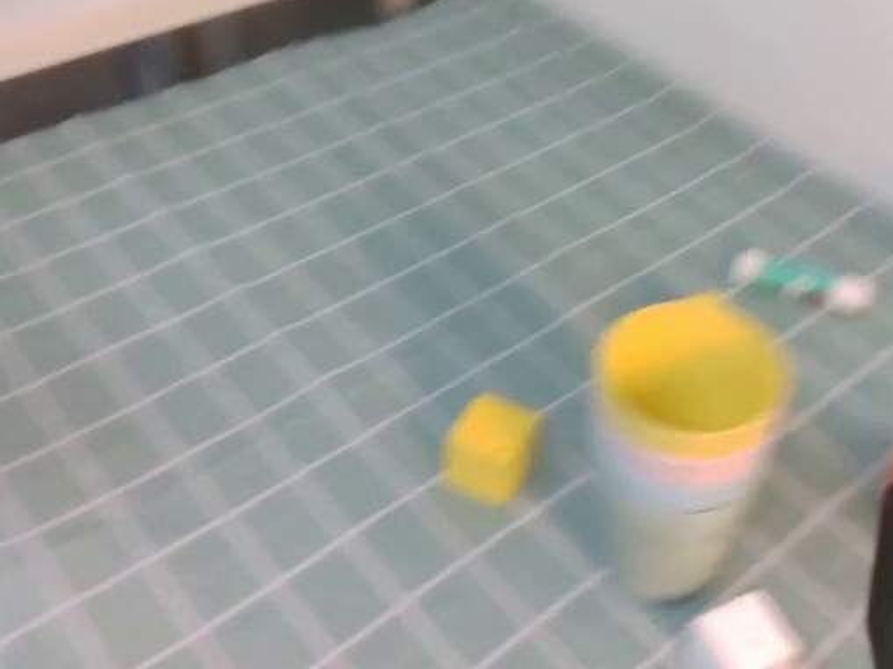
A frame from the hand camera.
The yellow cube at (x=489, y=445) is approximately 1.8 in in width.
